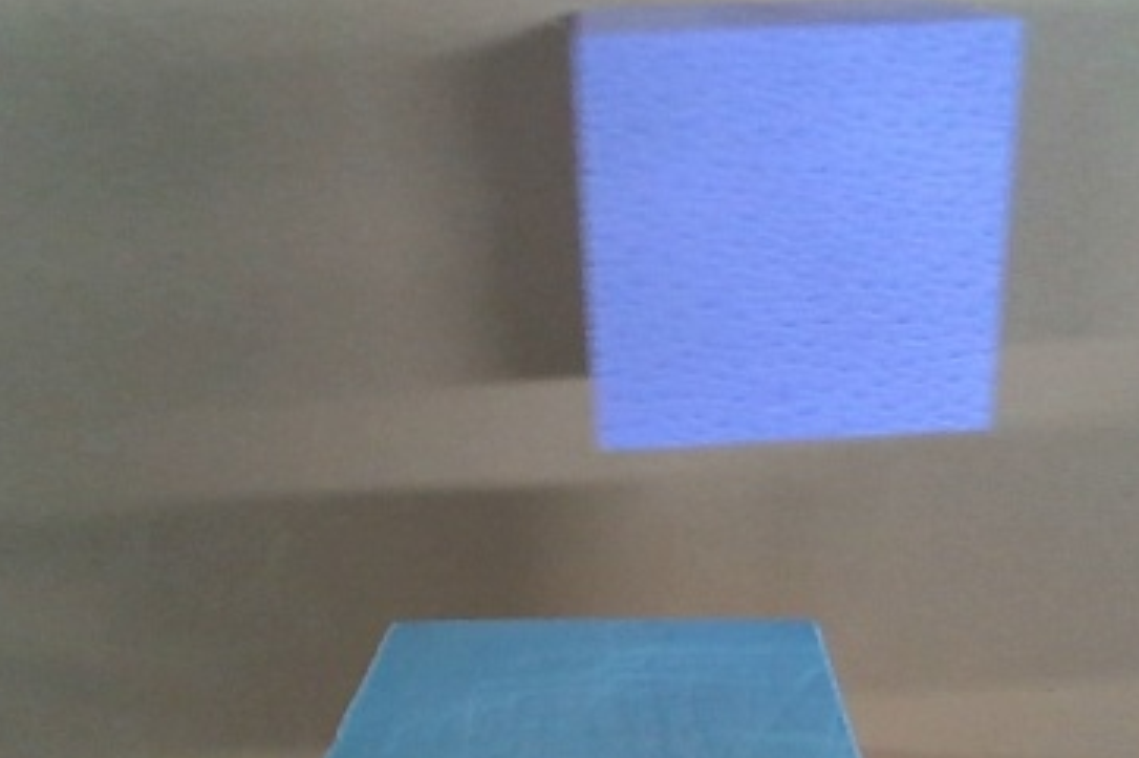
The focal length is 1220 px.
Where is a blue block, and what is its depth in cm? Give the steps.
Location: (791, 161)
Opposite edges: (584, 230), (1005, 218)
Apparent size = sqrt((1005 - 584)^2 + (230 - 218)^2) = 421 px
Real size ≈ 5.9 cm
Distance from the camera = focal length * real size / apparent size = 1220 * 5.9 / 421 = 17.1 cm
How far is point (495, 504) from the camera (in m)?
0.26
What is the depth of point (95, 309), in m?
0.23
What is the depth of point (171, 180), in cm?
22.5
